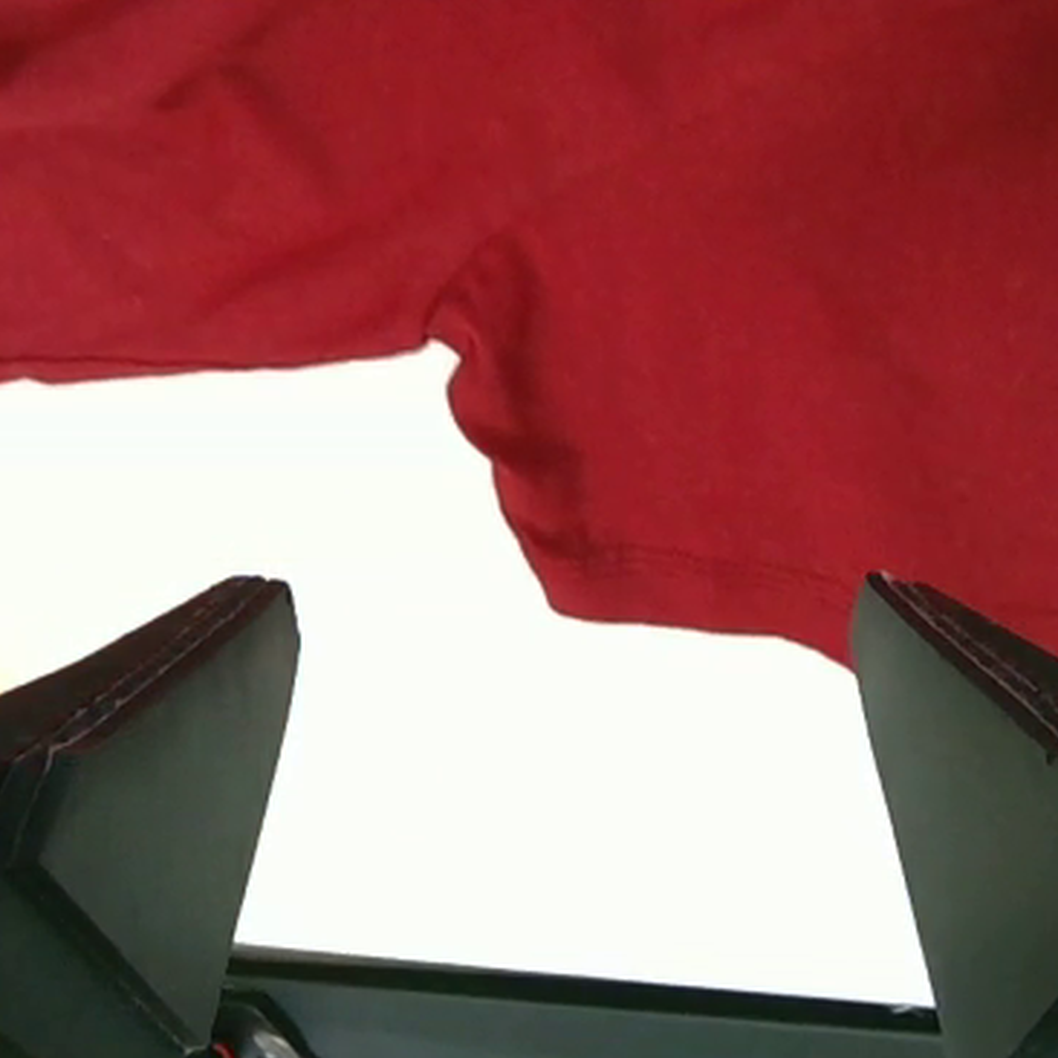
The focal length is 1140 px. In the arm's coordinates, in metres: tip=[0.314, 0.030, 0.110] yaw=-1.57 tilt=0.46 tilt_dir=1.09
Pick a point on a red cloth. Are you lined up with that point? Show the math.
Red cloth: at (848, 137)
Where the gripper would land: (774, 234)
Offset right in the picture ≈ 0.012 m
Offset up in the picture ≈ 0.022 m
Picture right, in the arm's axes = (cos(yaw), sin(yaw)) = (cos(-1.57), sin(-1.57)) = (0.001, -1.000)
Picture up, in the arm's axes = (-sin(yaw), cos(yaw)) = (1.000, 0.001)
Move = offset right × picture right + offset up × picture up = 0.012 × (0.001, -1.000) + 0.022 × (1.000, 0.001) = (0.022, -0.012) m
Goal = tip + move = (0.314, 0.030) + (0.022, -0.012) = (0.336, 0.018) m
Distance to move = √(0.022² + (-0.012)²) = 0.025 m
Lined up (within 0.02 m)? 0.025 ≥ 0.02, so no
